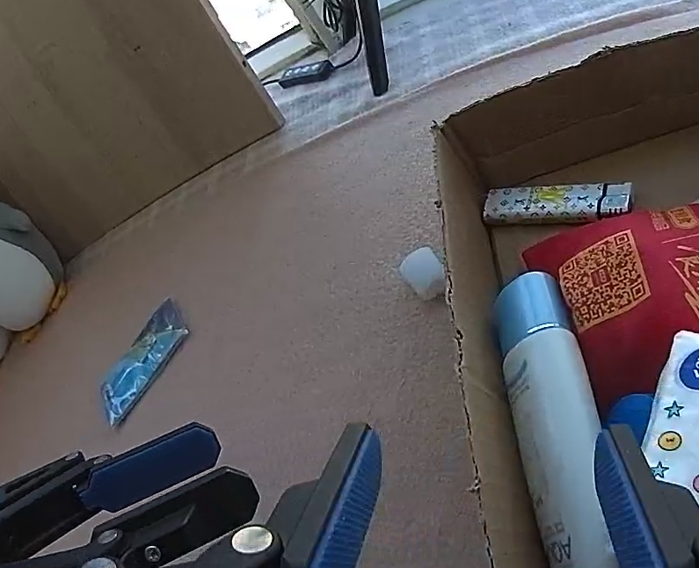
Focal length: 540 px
depth at the point at 231,101: 51 cm.
the point at 146,89 z distance from camera: 51 cm.
farther one between the point at 492,356 and the point at 91,273: The point at 91,273.
more distant of the point at 156,316 / the point at 513,52: The point at 156,316.
viewer distance to the point at 98,421: 45 cm.
d(the point at 513,52, the point at 492,356): 28 cm.
